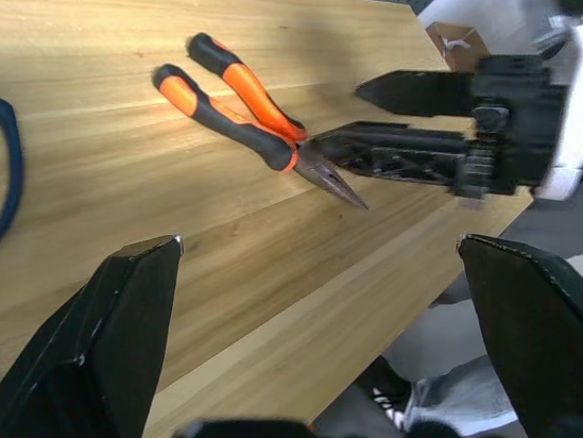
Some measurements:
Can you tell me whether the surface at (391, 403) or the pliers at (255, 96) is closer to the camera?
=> pliers at (255, 96)
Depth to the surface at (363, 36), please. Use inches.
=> 16.0
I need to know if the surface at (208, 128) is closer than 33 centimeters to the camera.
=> Yes.
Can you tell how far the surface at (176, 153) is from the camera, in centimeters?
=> 22.9
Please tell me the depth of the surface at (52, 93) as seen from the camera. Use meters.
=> 0.201
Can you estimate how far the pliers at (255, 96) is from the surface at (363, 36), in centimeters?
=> 19.7
